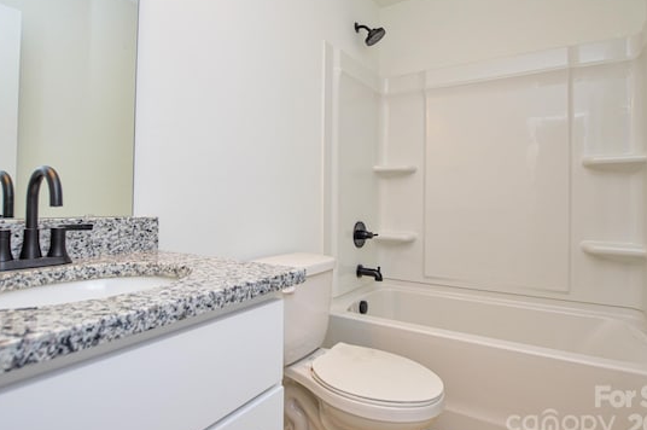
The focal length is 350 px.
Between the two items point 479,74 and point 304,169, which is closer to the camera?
point 304,169

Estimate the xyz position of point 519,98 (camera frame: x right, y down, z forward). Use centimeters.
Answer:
(117, -70, 205)

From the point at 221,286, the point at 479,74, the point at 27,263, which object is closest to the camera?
the point at 221,286

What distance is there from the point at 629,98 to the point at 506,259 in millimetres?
1066

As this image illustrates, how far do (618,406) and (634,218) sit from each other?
1028 millimetres

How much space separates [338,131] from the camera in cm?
200

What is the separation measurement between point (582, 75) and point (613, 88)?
6.6 inches

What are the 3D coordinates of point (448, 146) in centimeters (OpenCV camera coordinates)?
(82, -45, 227)

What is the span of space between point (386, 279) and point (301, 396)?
1.18 metres

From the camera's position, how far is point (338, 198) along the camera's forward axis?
203cm

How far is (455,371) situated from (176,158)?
141 centimetres

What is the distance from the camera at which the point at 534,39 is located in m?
2.02

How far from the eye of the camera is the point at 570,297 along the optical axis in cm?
194

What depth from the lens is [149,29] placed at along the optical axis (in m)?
1.10

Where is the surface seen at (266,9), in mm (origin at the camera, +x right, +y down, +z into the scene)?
(-254, -919, 1539)

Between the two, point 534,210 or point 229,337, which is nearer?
point 229,337

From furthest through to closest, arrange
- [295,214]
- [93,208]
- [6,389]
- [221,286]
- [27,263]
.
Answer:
[295,214], [93,208], [27,263], [221,286], [6,389]

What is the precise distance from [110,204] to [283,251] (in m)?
0.80

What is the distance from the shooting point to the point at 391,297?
92.6 inches

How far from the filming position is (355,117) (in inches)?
86.2

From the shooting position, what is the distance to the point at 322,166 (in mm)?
1903

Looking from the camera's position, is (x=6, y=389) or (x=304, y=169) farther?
(x=304, y=169)

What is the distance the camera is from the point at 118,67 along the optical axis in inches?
40.5
